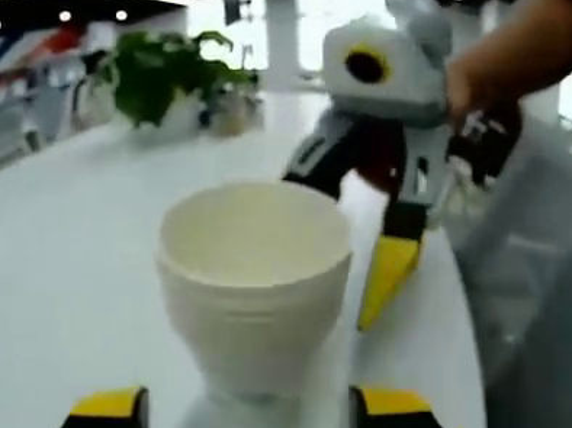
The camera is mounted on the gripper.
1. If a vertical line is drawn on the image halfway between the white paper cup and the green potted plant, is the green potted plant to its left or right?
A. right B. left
B
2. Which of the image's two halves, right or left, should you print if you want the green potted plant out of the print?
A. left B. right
B
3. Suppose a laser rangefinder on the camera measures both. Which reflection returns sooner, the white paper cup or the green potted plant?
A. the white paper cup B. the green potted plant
A
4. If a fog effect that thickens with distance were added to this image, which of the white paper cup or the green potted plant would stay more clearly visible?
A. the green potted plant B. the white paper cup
B
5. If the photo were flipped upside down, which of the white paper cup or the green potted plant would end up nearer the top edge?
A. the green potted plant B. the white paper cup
B
